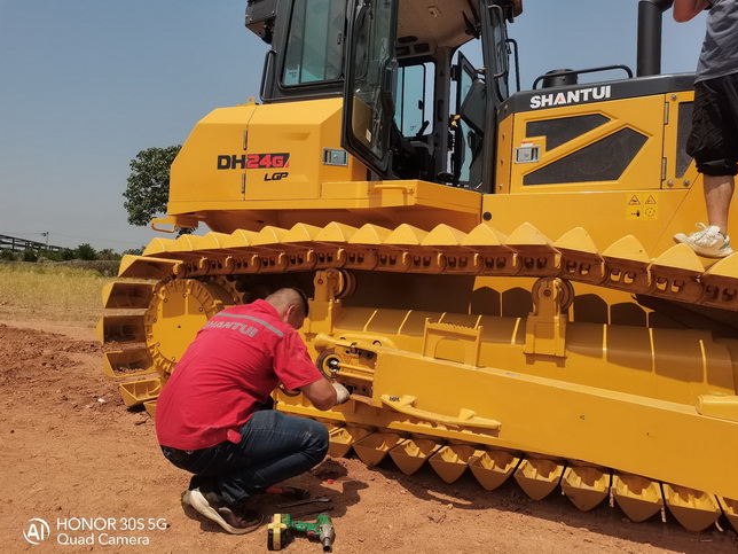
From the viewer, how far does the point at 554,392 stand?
2.85m

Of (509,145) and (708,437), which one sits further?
(509,145)

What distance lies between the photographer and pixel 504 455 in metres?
3.20

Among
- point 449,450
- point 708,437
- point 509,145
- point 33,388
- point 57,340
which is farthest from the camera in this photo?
point 57,340

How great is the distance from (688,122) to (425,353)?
2.01 m

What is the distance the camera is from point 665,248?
3.37 meters

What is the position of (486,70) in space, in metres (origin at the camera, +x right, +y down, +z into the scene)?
(0.85, -1.49, 4.29)

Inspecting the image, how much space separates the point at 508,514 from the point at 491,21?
11.1 ft

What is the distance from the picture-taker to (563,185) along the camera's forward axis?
3.74m

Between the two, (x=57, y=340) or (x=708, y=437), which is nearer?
(x=708, y=437)

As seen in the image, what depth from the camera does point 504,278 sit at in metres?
3.75

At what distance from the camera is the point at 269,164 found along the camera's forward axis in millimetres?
4083

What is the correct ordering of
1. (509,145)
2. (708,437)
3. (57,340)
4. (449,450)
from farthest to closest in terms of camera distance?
1. (57,340)
2. (509,145)
3. (449,450)
4. (708,437)

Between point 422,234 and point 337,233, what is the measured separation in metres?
0.50

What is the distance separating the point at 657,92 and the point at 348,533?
3.00 m

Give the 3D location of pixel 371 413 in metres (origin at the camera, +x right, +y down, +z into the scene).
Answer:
(0.02, 0.82, 3.57)

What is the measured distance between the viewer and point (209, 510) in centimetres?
281

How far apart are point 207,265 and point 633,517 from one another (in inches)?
121

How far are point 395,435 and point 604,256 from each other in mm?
1600

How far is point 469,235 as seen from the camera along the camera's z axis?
10.1 feet

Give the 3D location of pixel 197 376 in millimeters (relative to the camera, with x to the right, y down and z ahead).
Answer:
(-802, 466, 2781)

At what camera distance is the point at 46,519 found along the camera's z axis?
2886 millimetres
